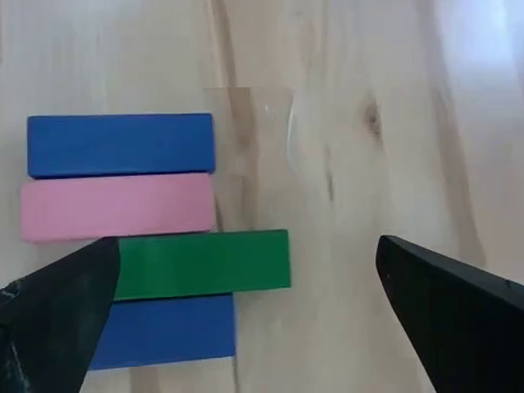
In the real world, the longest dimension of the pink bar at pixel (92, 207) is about 74mm.
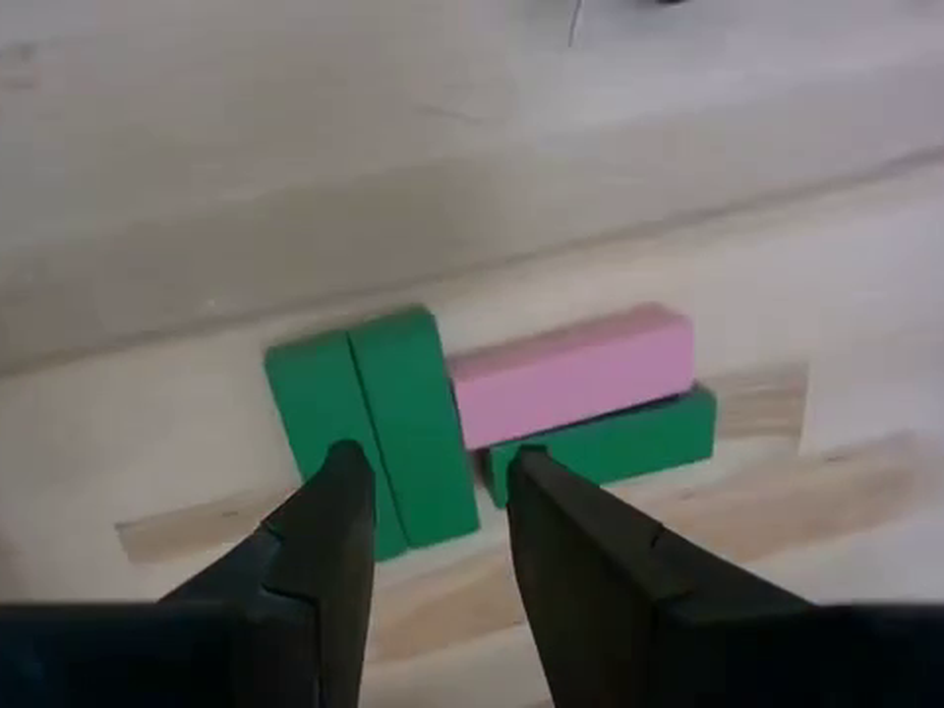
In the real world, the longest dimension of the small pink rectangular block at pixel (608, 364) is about 74mm.
